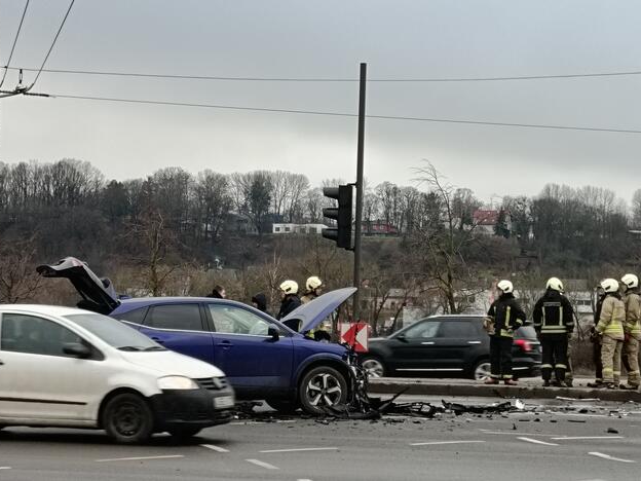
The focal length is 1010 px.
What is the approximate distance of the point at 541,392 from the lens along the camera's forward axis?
18105mm

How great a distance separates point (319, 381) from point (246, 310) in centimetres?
141

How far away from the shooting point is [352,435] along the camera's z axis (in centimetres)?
1205

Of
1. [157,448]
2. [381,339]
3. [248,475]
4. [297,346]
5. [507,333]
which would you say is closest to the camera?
[248,475]

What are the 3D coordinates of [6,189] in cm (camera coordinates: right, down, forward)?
(-2252, -365, 7271)

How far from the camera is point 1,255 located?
5472 centimetres

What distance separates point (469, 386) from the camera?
1893cm

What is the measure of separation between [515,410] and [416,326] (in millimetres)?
7807

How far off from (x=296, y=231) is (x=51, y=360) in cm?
6314

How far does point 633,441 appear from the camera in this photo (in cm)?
1193

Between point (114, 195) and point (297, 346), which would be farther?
point (114, 195)

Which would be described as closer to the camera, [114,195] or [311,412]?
[311,412]

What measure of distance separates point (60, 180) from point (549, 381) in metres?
64.2

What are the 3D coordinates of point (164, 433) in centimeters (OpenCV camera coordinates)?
(-183, 226, 1189)

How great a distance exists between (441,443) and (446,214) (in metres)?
35.4

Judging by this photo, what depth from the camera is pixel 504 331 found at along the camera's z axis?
19031 millimetres

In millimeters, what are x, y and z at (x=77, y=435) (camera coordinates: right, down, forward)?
(-2818, 2259, 11745)

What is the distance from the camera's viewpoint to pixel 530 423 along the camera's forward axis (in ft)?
45.1

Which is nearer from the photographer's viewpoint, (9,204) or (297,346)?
(297,346)

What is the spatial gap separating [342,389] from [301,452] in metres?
3.57

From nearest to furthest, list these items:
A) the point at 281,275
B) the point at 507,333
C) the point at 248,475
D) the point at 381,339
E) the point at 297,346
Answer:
the point at 248,475
the point at 297,346
the point at 507,333
the point at 381,339
the point at 281,275

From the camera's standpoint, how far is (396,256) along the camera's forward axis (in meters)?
56.5

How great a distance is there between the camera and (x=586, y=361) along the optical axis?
58580mm
